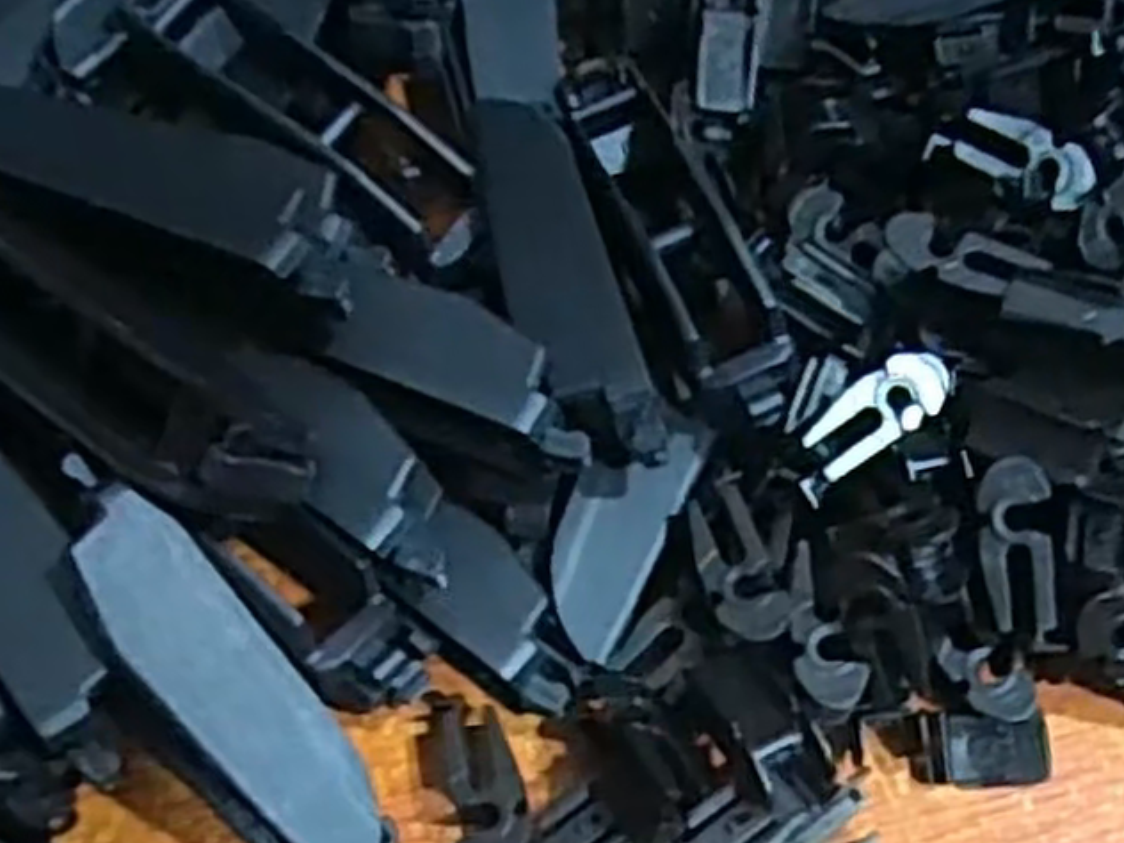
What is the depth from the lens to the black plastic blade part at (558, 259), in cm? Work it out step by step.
Edge pixels: (494, 99), (622, 463)
Physical span across the view ≈ 6.2 cm
Span in pixels = sqrt((622 - 494)^2 + (463 - 99)^2) = 386 px
Focal length ≈ 1370 px
Distance from the camera = focal length * physical span / span in pixels = 1370 * 6.2 / 386 = 22.0 cm
